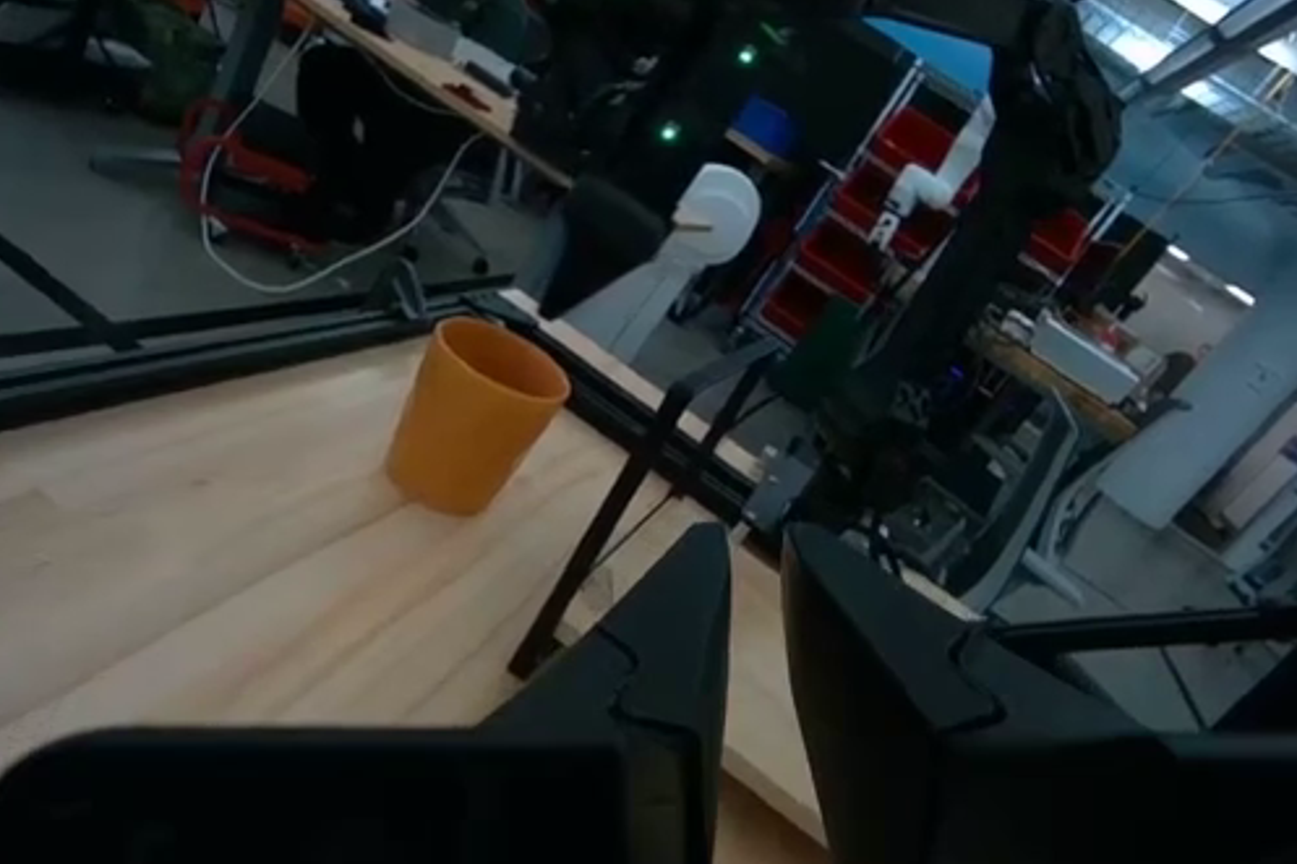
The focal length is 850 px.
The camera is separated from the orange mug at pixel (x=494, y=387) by 0.48 meters.
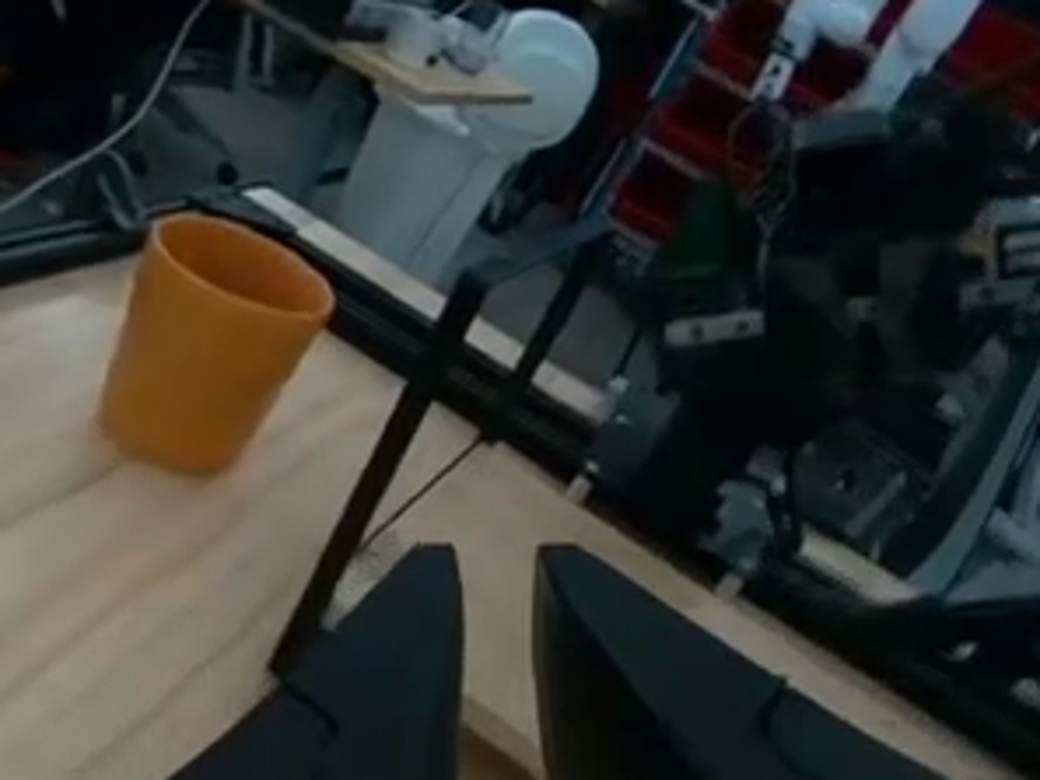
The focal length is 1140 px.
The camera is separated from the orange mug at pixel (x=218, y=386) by 0.51 meters.
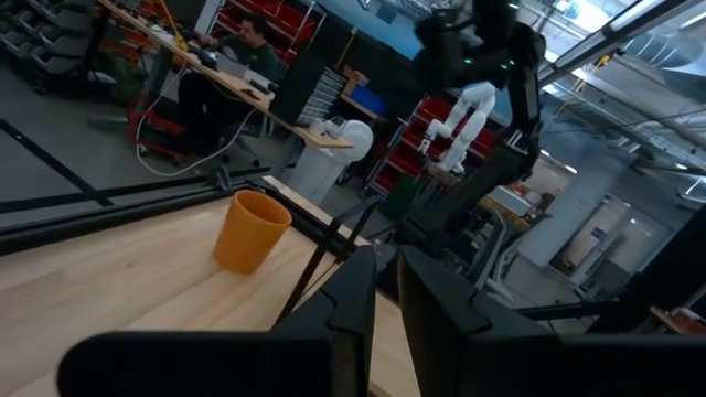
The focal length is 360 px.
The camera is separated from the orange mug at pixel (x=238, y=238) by 0.49 meters.
